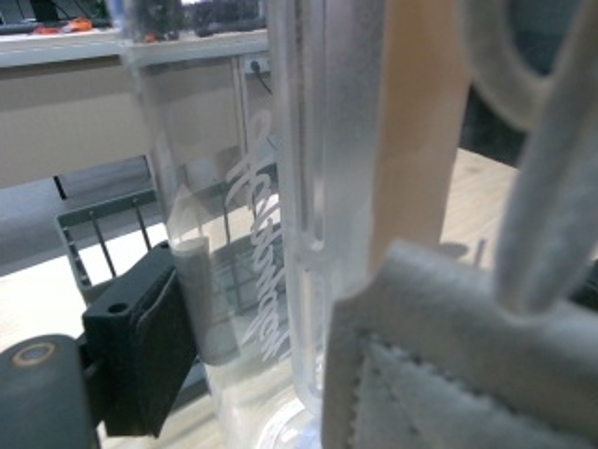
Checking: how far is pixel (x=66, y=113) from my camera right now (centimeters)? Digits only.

137.4

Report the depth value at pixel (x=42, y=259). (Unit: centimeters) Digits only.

159.0

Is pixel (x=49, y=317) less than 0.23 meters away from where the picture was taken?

No.

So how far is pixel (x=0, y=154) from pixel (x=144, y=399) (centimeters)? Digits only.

158.3

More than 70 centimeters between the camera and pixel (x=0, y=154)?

Yes.

